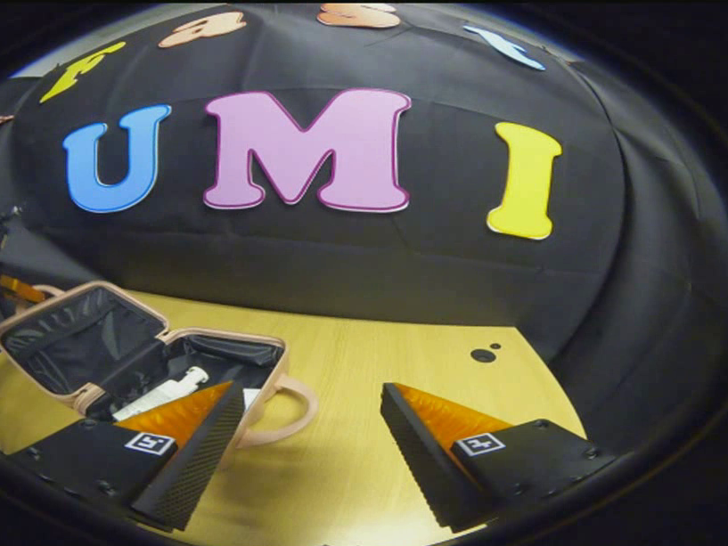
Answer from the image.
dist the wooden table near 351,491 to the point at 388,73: 74.8 cm.
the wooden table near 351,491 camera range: 23.8 cm.
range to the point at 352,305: 62.0 cm.
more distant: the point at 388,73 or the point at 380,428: The point at 388,73.
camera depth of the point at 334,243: 54.8 cm.
